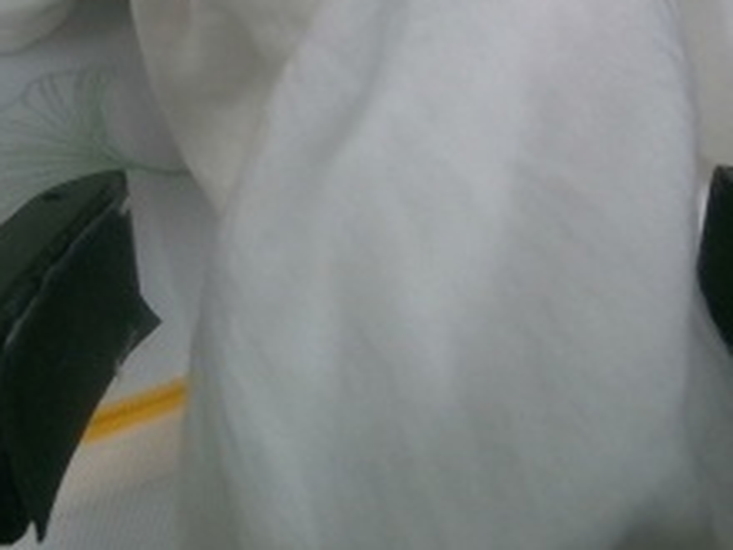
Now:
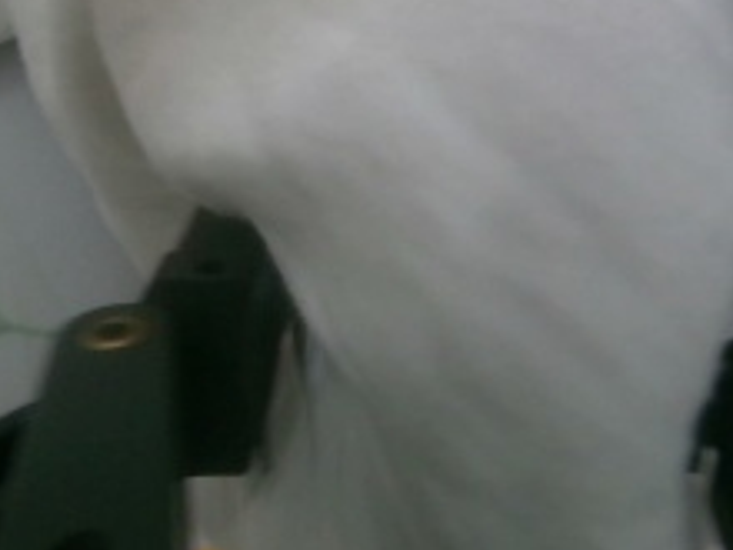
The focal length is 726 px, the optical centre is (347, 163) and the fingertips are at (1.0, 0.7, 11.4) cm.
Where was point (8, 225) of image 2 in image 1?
[126, 84]
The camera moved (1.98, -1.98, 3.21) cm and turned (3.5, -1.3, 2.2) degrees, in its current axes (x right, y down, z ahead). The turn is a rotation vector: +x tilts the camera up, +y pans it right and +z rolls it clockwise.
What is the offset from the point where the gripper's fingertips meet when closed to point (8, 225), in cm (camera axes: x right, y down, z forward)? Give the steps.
Match in image 1: (126, 84)
Lens distortion: small
Without the rotation = (126, 84) rotated by (-3.5, 1.3, -2.2) degrees = (143, 137)
Parallax in x = 143 - 8 = 135 px
Pixels from centre = 143 - 347 = -204 px
Depth = (focal length * move right - pixels from centre * move ahead) / parallax = (726 * 1.98 - (-204) * 3.21) / 135 = (1437.48 - (-654.84)) / 135 = 2092.32 / 135 = 15.5 cm
Right of the camera = (x - centre x) * depth / focal length = (8 - 347) * 15.5 / 726 = -7.2 cm
Down from the camera = (y - centre y) * depth / focal length = (225 - 163) * 15.5 / 726 = 1.3 cm
From the fingertips = (right, down, depth) - fingertips = (-7.2, 1.3, 15.5) - (1.0, 0.7, 11.4) = (-8.2, 0.6, 4.1) cm
Between the fingers? no
